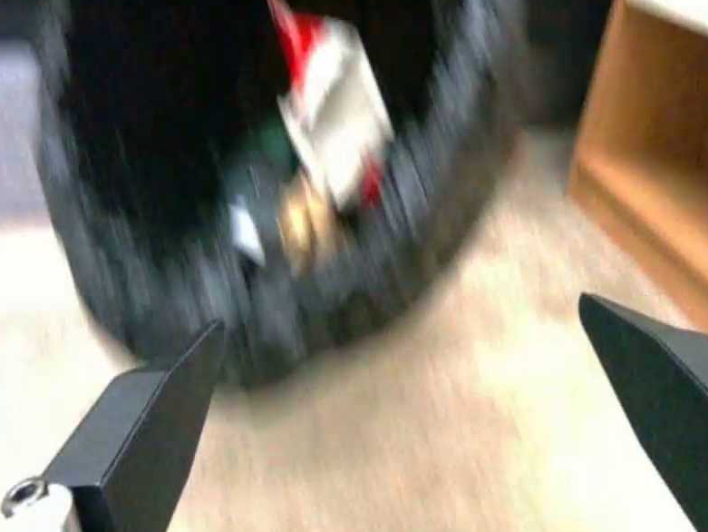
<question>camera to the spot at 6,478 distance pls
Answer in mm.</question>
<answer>419 mm</answer>
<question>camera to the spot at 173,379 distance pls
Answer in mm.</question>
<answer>97 mm</answer>
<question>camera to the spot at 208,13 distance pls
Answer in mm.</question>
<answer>345 mm</answer>
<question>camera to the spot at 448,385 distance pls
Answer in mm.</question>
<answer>520 mm</answer>
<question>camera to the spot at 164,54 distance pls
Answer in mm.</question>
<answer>332 mm</answer>
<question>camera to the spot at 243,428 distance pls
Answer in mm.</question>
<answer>468 mm</answer>
